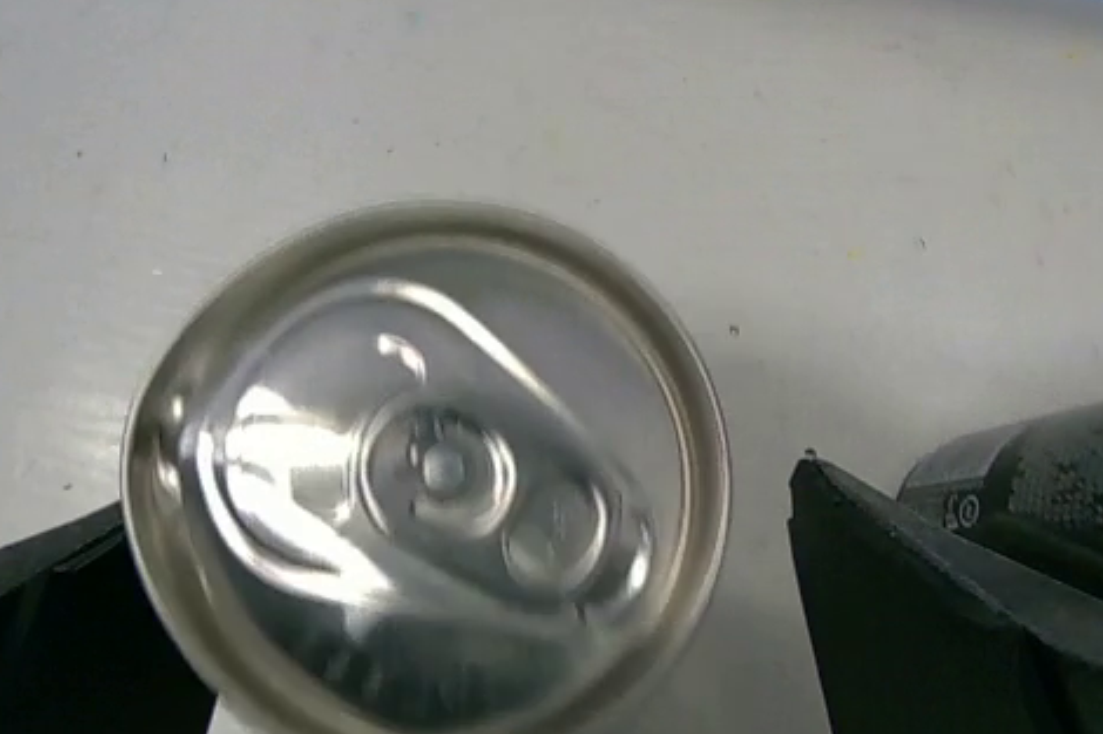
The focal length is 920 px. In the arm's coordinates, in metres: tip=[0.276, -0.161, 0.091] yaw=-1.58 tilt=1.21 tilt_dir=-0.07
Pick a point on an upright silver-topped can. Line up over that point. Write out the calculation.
Upright silver-topped can: pixel (425, 488)
Going straight down, the gripper lands at: (525, 473)
Error right in the image ≈ -0.016 m
Error up in the image ≈ -0.013 m
Image right, in the arm's axes = (cos(yaw), sin(yaw)) = (cos(-1.58), sin(-1.58)) = (-0.009, -1.000)
Image up, in the arm's axes = (-sin(yaw), cos(yaw)) = (1.000, -0.009)
Move = error right · image right + error up · image up = -0.016 · (-0.009, -1.000) + (-0.013) · (1.000, -0.009) = (-0.013, 0.016) m
Target = tip + move = (0.276, -0.161) + (-0.013, 0.016) = (0.263, -0.145) m
Length of the move = √((-0.013)² + 0.016²) = 0.021 m
Lined up before moving (within 0.02 m)? 0.021 ≥ 0.02, so no
